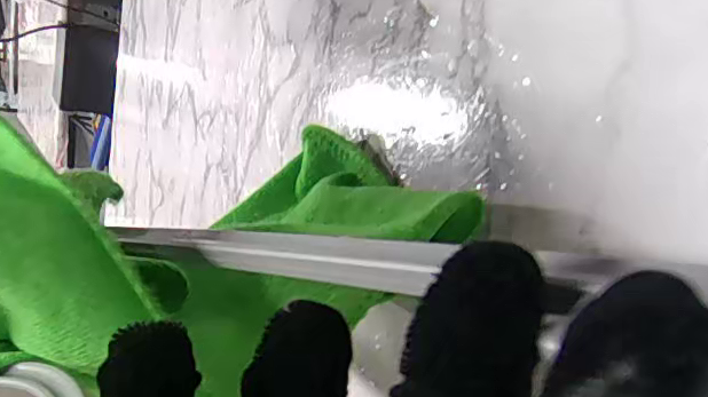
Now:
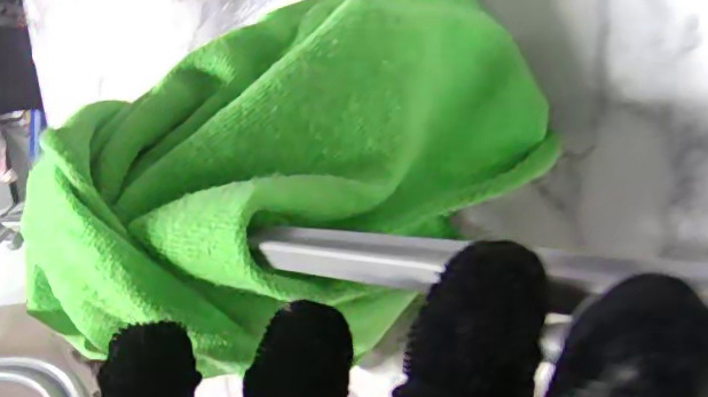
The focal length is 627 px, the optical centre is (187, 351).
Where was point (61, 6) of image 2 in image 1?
[155, 21]
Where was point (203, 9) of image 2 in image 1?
[295, 62]
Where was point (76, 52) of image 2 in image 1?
[156, 70]
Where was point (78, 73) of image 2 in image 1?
[152, 92]
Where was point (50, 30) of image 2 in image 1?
[139, 42]
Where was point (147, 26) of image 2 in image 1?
[232, 64]
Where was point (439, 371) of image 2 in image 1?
on the gripper
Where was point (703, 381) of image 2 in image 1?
on the gripper
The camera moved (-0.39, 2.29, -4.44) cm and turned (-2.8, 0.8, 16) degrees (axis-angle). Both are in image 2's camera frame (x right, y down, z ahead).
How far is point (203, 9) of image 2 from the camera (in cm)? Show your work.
In image 1: (295, 62)
Lens distortion: small
With the camera's turn undone = (295, 62) rotated by (2.8, -0.8, -16) degrees = (199, 7)
Disparity in x = 199 − 203 = -4 px, too small to triangulate
Depth by eye ≈ 40.1 cm
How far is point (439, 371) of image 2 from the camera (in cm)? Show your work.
In image 1: it moves with the camera, so can't triangulate
Depth by eye ≈ 10.3 cm
